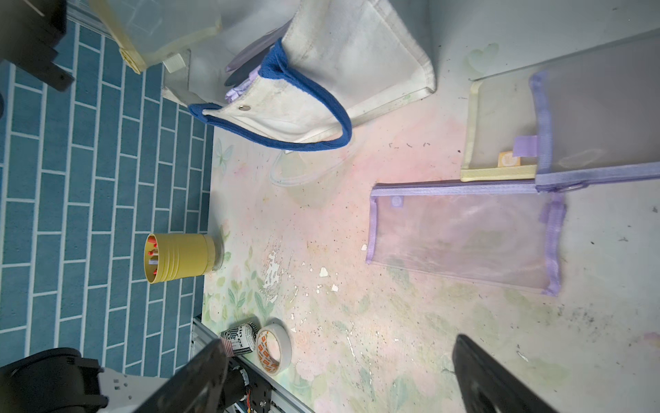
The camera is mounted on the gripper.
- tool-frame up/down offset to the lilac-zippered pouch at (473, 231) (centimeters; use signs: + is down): +6.2
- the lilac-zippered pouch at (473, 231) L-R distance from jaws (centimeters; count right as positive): +17.6
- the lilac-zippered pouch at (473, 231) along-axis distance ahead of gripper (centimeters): 19.3
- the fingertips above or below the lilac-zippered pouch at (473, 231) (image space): below
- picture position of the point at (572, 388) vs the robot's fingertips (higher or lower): lower
